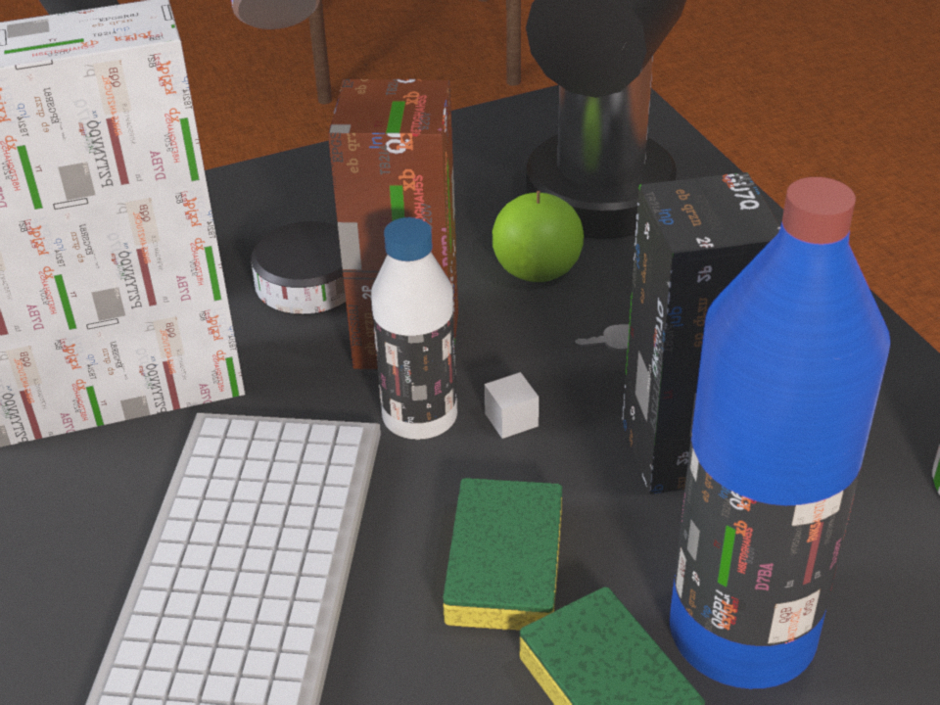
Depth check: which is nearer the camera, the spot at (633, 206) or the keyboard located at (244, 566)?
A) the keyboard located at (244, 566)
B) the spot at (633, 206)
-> A
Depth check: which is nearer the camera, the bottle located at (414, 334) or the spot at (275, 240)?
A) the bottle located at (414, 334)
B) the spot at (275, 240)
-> A
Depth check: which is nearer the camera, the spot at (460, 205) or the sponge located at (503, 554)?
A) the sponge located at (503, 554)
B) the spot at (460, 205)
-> A
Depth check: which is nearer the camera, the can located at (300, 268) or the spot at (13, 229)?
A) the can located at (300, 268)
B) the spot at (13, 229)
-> B
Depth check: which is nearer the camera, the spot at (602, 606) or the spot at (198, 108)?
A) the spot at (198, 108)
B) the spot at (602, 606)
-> B
